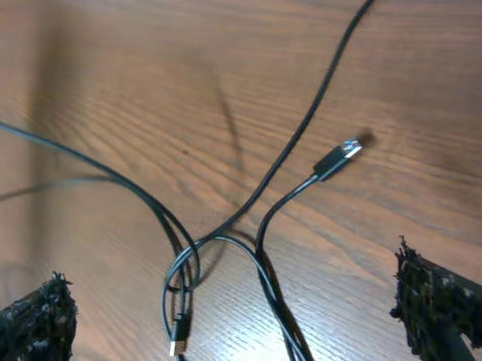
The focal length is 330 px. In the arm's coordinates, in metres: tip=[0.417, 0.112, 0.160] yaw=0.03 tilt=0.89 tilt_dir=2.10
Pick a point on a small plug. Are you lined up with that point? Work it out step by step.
Small plug: at (181, 329)
Where the gripper would land, going straight down: (343, 293)
Offset right in the image ≈ -0.144 m
Offset up in the image ≈ -0.034 m
Image right, in the arm's axes = (cos(yaw), sin(yaw)) = (cos(0.03), sin(0.03)) = (1.000, 0.030)
Image up, in the arm's axes = (-sin(yaw), cos(yaw)) = (-0.030, 1.000)
Move = offset right × image right + offset up × image up = -0.144 × (1.000, 0.030) + (-0.034) × (-0.030, 1.000) = (-0.143, -0.038) m
New position = tip + move = (0.417, 0.112) + (-0.143, -0.038) = (0.274, 0.074) m
Distance to move = √((-0.143)² + (-0.038)²) = 0.148 m
Lined up (within 0.02 m)? 0.148 ≥ 0.02, so no
